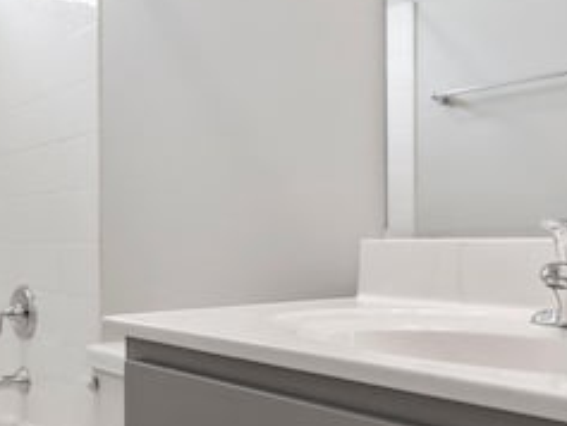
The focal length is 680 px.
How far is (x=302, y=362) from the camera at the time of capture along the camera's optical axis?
70 centimetres

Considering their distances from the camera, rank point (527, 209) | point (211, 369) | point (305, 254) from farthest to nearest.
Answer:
point (305, 254)
point (527, 209)
point (211, 369)

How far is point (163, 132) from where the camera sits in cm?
172

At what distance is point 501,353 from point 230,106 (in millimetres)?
845

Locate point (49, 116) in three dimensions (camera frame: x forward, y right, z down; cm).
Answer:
(209, -75, -31)

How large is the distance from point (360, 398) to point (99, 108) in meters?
1.43

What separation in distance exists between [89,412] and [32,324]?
0.42m

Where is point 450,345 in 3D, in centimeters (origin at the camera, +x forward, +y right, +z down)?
(97, 21, 18)

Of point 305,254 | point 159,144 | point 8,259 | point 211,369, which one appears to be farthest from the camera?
point 8,259

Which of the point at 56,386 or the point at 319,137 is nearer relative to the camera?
the point at 319,137

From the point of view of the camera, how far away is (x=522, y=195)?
1.22 metres

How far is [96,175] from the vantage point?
1.88 meters

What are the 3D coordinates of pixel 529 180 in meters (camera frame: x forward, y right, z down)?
(1.22, 0.38, -0.05)

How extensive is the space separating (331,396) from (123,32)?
1405 millimetres

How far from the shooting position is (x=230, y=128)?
157 cm

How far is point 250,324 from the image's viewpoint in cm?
93

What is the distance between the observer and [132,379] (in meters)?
0.92

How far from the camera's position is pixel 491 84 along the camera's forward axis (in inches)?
50.0

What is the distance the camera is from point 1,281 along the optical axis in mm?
2304

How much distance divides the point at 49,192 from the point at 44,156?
12 cm

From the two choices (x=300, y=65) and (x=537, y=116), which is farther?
(x=300, y=65)

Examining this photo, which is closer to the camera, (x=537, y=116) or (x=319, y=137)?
(x=537, y=116)

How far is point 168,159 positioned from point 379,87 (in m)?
0.57
